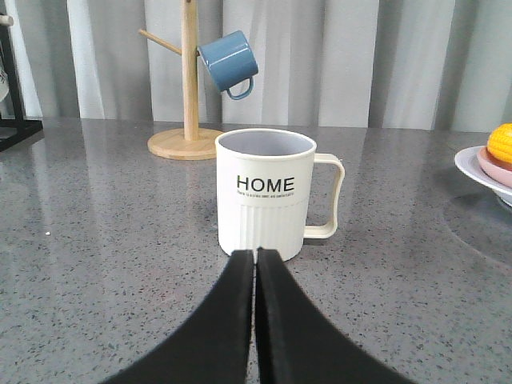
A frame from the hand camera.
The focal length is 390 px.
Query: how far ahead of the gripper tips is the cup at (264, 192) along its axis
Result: 7 inches
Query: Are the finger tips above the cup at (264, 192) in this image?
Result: no
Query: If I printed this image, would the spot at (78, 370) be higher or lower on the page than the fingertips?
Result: lower
